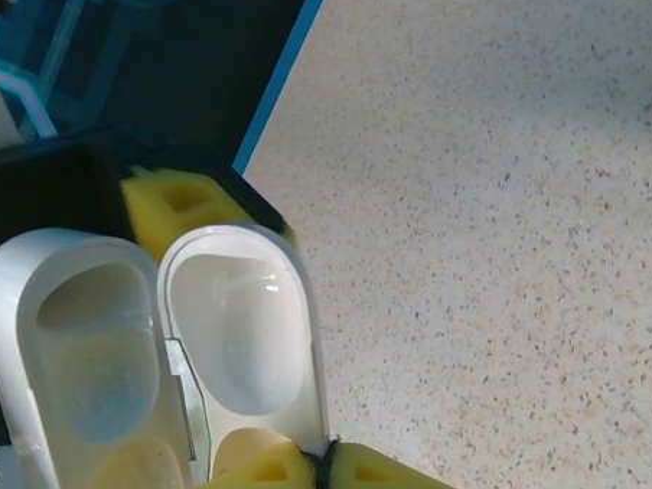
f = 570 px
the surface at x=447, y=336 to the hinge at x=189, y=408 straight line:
11.1 in.
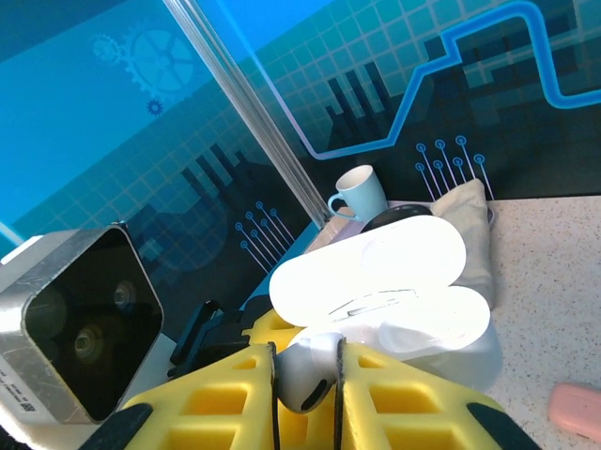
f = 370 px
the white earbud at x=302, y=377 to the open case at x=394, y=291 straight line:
1.5 in.
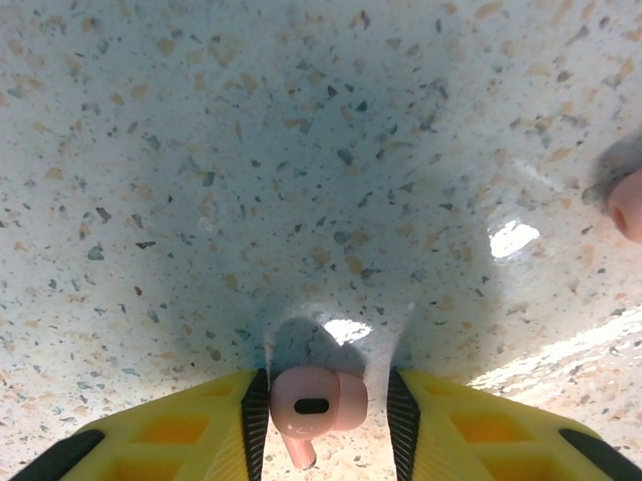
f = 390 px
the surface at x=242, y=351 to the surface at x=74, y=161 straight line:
2.1 in.
